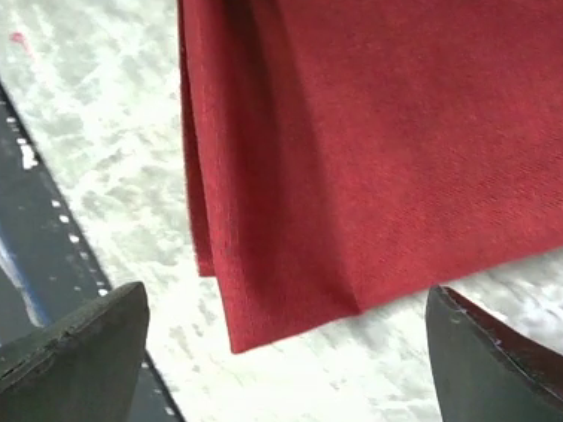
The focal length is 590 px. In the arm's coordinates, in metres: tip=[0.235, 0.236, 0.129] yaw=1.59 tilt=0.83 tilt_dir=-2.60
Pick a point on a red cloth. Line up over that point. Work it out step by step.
Red cloth: pixel (453, 75)
Going straight down, the gripper lands at: (418, 232)
Error right in the image ~ 0.012 m
Error up in the image ~ 0.062 m
Image right, in the arm's axes = (cos(yaw), sin(yaw)) = (cos(1.59), sin(1.59)) = (-0.019, 1.000)
Image up, in the arm's axes = (-sin(yaw), cos(yaw)) = (-1.000, -0.019)
Move = error right * image right + error up * image up = 0.012 * (-0.019, 1.000) + 0.062 * (-1.000, -0.019) = (-0.062, 0.011) m
New position = tip + move = (0.235, 0.236) + (-0.062, 0.011) = (0.173, 0.247) m
Length of the move = sqrt((-0.062)**2 + 0.011**2) = 0.063 m
Lined up to begin with (within 0.02 m)? 0.063 >= 0.02, so no
